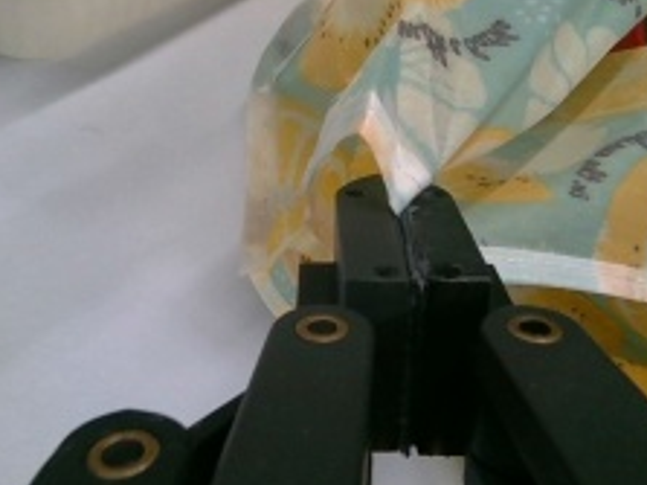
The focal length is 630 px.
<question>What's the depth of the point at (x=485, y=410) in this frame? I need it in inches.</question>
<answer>3.0 inches</answer>
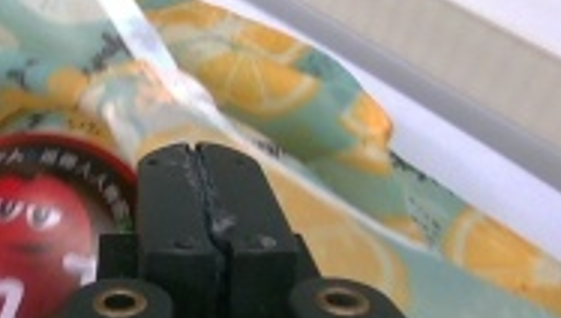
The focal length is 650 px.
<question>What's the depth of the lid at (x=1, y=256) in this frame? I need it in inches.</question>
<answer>4.8 inches</answer>
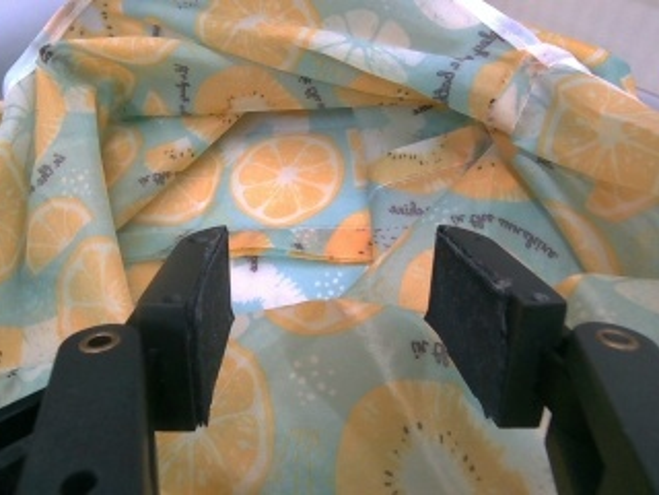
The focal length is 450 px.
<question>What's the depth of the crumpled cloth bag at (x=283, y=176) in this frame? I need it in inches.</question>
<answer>7.6 inches</answer>
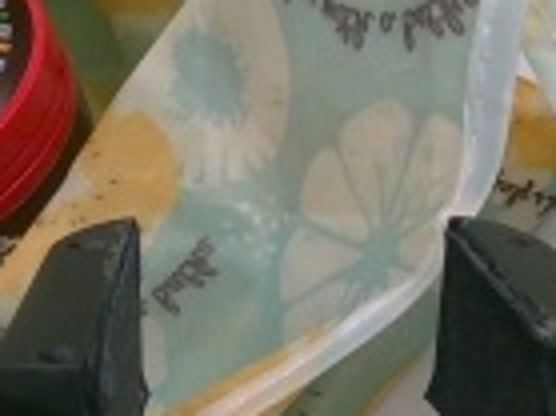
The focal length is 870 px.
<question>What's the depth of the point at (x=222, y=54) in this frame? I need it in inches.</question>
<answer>6.0 inches</answer>
